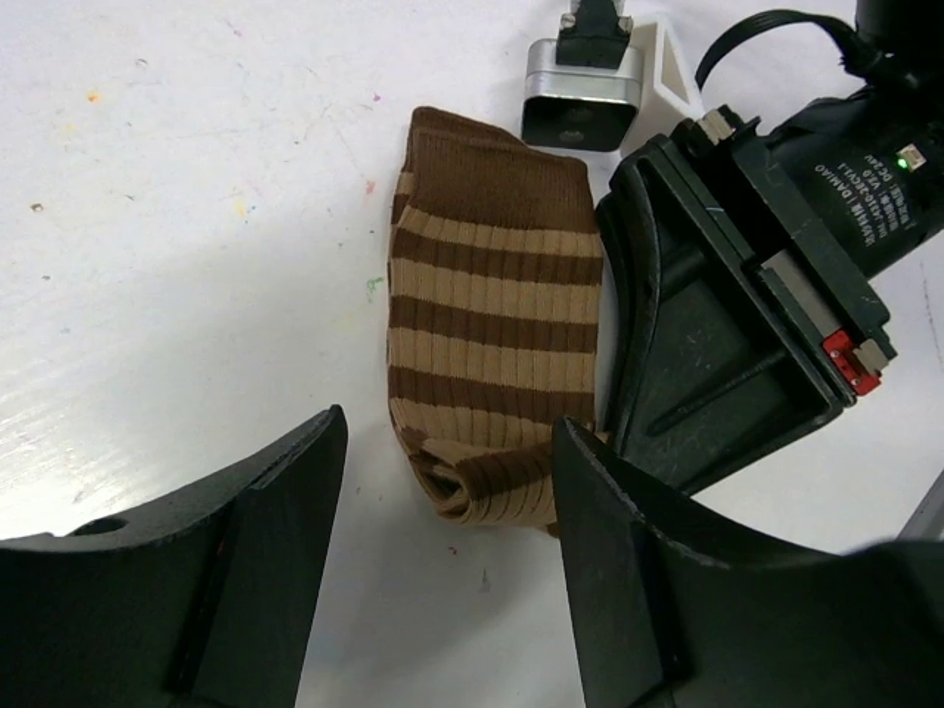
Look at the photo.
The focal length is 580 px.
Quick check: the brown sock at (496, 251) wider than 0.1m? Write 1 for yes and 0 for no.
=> 0
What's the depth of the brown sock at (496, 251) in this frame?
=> Approximately 21.4cm.
